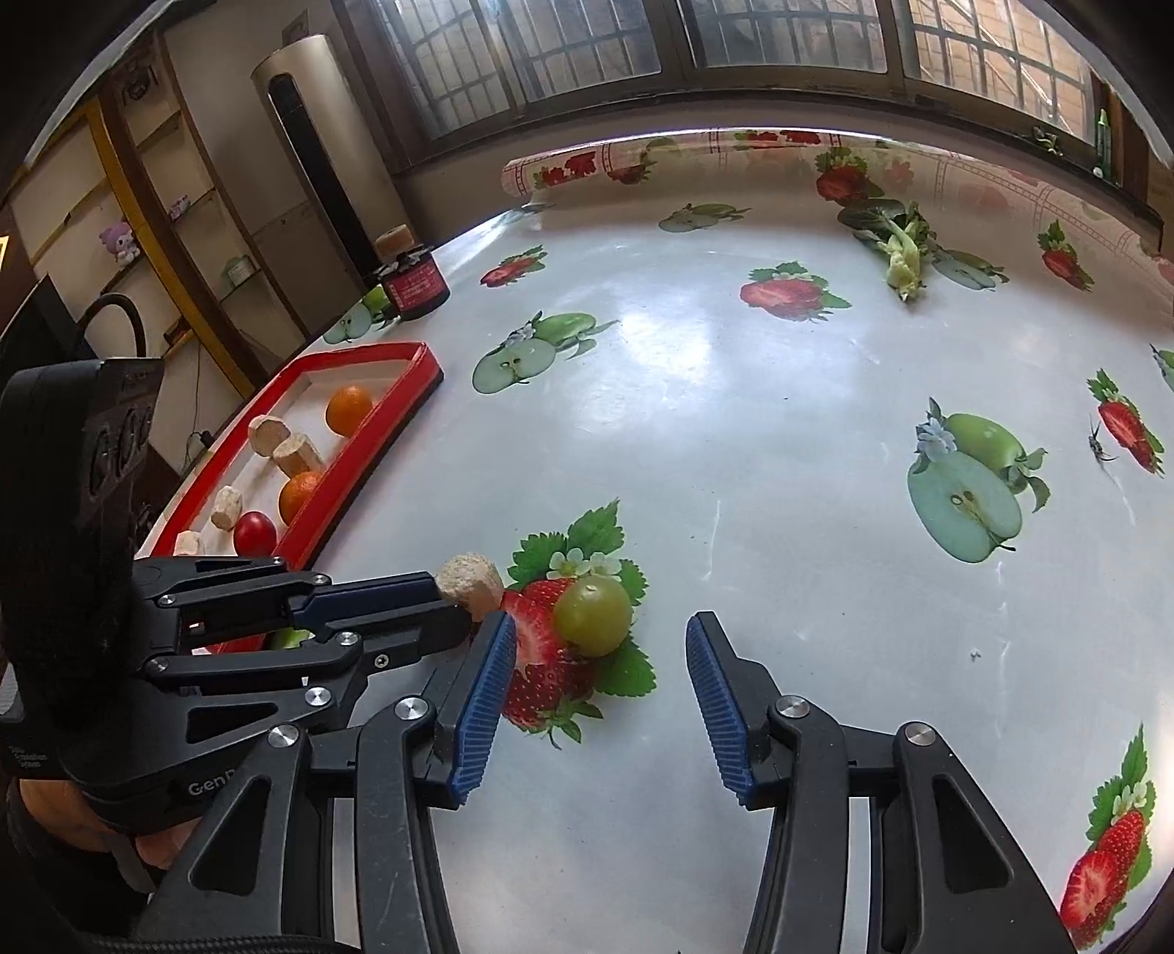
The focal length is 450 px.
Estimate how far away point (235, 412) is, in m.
1.580
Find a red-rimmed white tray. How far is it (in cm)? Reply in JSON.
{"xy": [393, 362], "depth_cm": 30.2}
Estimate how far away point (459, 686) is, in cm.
8.6
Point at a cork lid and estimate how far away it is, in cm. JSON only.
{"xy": [393, 243], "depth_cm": 33.2}
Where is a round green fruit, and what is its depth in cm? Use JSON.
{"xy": [593, 614], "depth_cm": 14.1}
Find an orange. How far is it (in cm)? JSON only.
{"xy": [348, 405], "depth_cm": 26.0}
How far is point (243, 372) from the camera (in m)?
1.531
